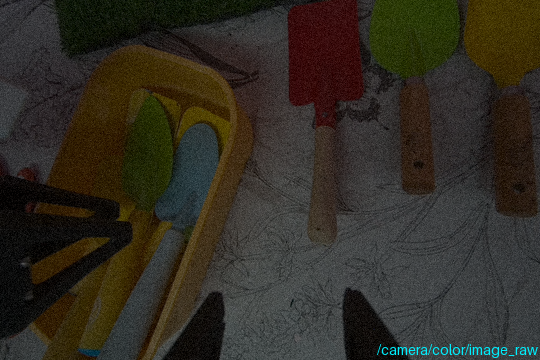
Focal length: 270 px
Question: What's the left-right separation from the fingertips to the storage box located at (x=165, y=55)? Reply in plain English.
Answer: Best guess: 10.2 centimetres left.

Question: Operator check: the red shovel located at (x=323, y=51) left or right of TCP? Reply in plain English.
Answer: The red shovel located at (x=323, y=51)? right.

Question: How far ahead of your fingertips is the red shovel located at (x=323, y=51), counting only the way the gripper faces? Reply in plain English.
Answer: Close to 19.7 centimetres.

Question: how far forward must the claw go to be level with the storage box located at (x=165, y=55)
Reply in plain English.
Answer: The storage box located at (x=165, y=55): 17.4 centimetres.

